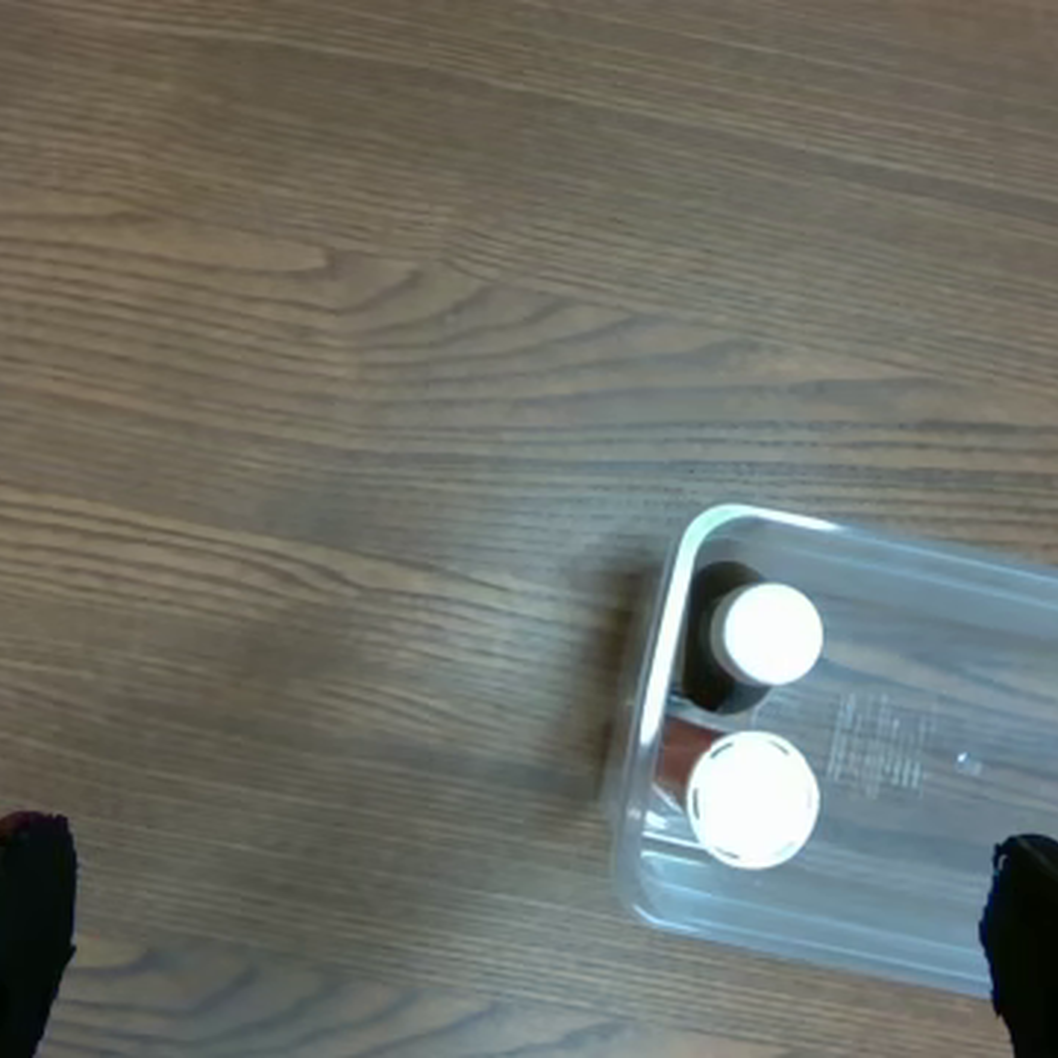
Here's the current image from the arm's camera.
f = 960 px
Edge to edge, how wide is the white cap seen at 753,797?

35 mm.

Do you think the container or the white cap seen at 753,797 is closer to the camera?

The white cap.

